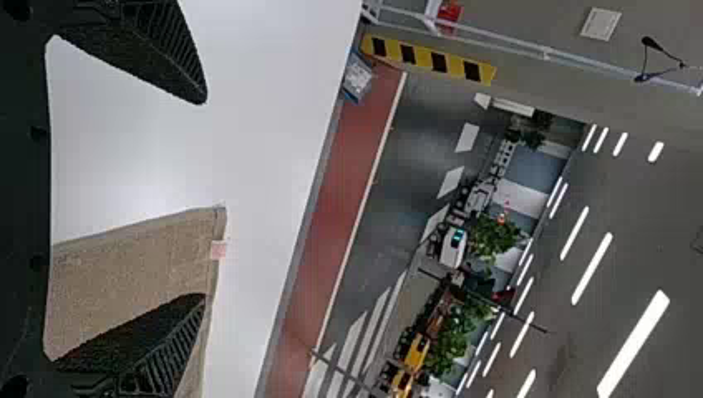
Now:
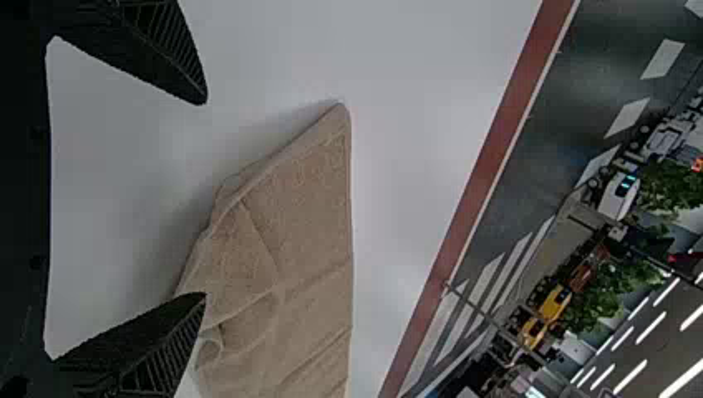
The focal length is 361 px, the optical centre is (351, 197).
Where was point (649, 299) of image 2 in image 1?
[487, 333]
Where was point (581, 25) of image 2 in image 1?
[405, 108]
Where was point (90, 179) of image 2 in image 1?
out of view
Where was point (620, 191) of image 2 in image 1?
[454, 243]
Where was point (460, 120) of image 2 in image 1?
[274, 193]
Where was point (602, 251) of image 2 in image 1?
[449, 296]
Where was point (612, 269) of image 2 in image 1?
[458, 312]
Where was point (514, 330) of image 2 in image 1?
[385, 387]
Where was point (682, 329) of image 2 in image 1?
[511, 355]
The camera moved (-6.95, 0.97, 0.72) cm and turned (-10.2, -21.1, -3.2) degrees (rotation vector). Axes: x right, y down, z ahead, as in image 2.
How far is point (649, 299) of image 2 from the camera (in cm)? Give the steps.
Same point in image 1: (487, 333)
Lens distortion: small
With the camera's turn undone = (487, 333) rotated by (10.2, 21.1, 3.2) degrees = (649, 299)
Shift in x = 649 - 649 = 0 px, too small to triangulate
Estimated depth: about 1244.5 cm
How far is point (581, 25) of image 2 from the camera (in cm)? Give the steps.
Same point in image 1: (405, 108)
Lens distortion: small
With the camera's turn undone = (405, 108) rotated by (10.2, 21.1, 3.2) degrees = (575, 24)
Shift in x = 575 - 581 = -6 px, too small to triangulate
Estimated depth: about 275.5 cm
